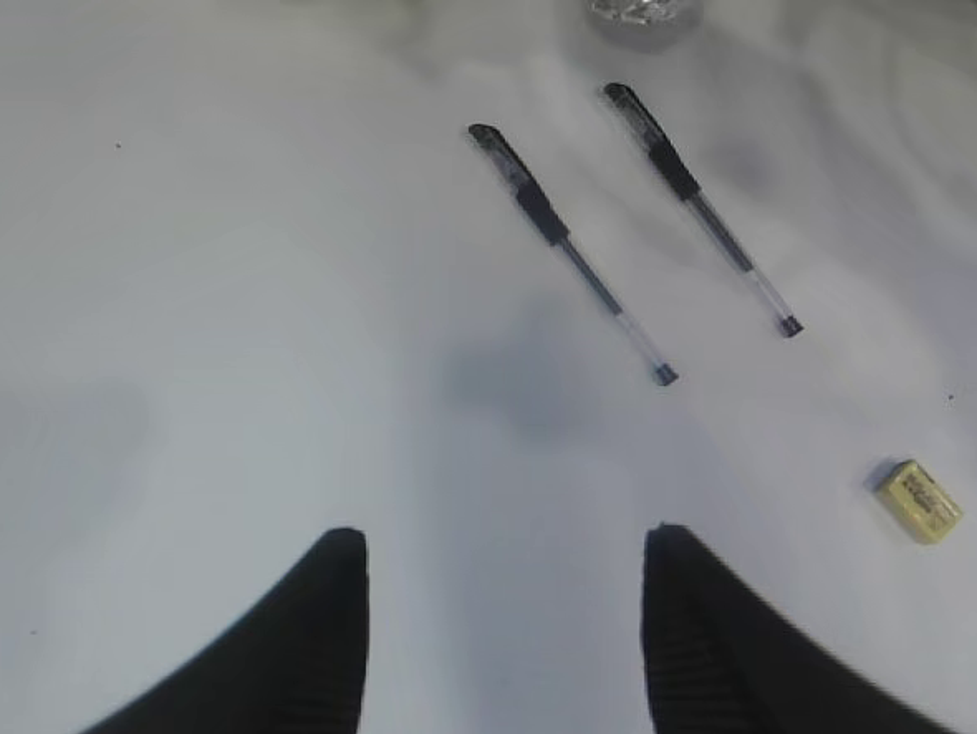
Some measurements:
(1) Still short of the yellow eraser at pixel (909, 492) after the jaws advance 400 mm straight ahead? Answer yes or no.
Solution: No
(2) what's the side-to-side gap from the fingers to the yellow eraser at pixel (909, 492)
(in mm)
Solution: 183 mm right
